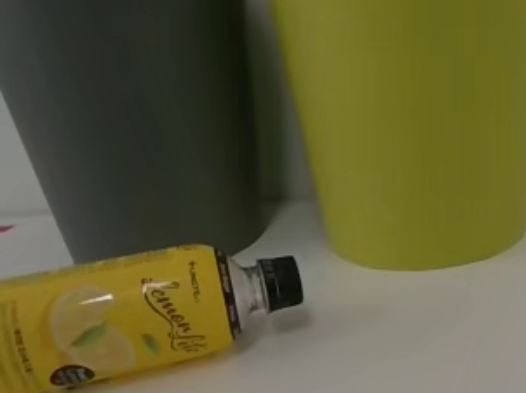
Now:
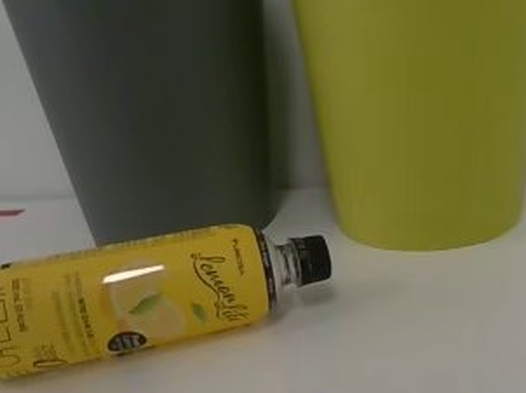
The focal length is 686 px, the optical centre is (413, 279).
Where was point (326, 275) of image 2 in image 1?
[298, 300]
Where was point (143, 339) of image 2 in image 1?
[90, 373]
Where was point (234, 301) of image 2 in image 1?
[189, 331]
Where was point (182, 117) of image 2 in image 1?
[152, 127]
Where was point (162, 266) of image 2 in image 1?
[110, 295]
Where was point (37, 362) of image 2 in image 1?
out of view
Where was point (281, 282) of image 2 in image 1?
[247, 308]
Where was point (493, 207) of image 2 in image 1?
[492, 222]
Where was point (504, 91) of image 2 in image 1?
[500, 94]
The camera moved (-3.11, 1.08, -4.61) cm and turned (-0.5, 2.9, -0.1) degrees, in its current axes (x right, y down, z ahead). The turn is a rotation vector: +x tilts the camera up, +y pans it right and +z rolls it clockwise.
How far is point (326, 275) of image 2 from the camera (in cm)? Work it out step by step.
Match in image 1: (298, 300)
Lens distortion: small
Without the rotation = (298, 300) rotated by (0.5, -2.9, 0.1) degrees = (262, 294)
Shift in x = 262 - 326 = -64 px
Pixels from centre = 262 - 413 = -151 px
Depth = (focal length * move right - pixels from centre * move ahead) / shift = (686 * (-3.11) - (-151) * (-4.61)) / (-64) = (-2133.46 - 696.11) / (-64) = -2829.57 / (-64) = 44.2 cm
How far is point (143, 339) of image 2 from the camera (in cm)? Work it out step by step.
Match in image 1: (90, 373)
Lens distortion: small
Without the rotation = (90, 373) rotated by (0.5, -2.9, 0.1) degrees = (47, 369)
Shift in x = 47 - 143 = -96 px
Pixels from centre = 47 - 413 = -366 px
Depth = (focal length * move right - pixels from centre * move ahead) / shift = (686 * (-3.11) - (-366) * (-4.61)) / (-96) = (-2133.46 - 1687.26) / (-96) = -3820.72 / (-96) = 39.8 cm
